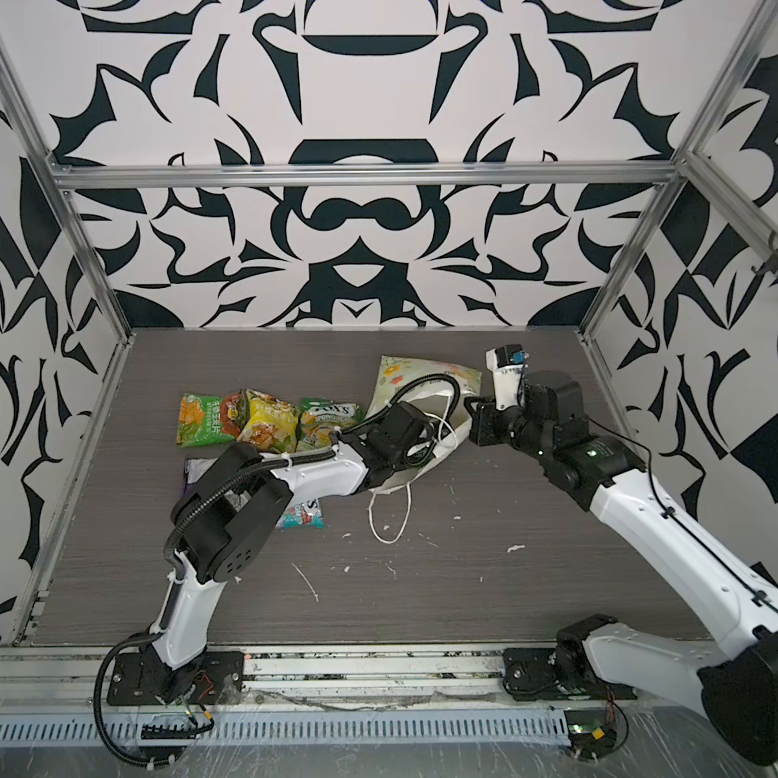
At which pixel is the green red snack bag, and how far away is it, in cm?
(203, 420), 102.1 cm
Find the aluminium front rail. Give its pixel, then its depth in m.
(665, 679), 0.523 m
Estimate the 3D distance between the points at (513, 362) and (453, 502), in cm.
36.0
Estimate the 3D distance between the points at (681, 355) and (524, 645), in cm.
62.2
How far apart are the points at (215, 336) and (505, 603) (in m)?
0.883
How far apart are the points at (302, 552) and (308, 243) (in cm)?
65.0
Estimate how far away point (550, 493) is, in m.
0.593
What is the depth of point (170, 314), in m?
1.251
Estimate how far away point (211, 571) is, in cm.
51.1
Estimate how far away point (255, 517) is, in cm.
50.9
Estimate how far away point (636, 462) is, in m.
0.549
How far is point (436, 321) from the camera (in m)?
1.271
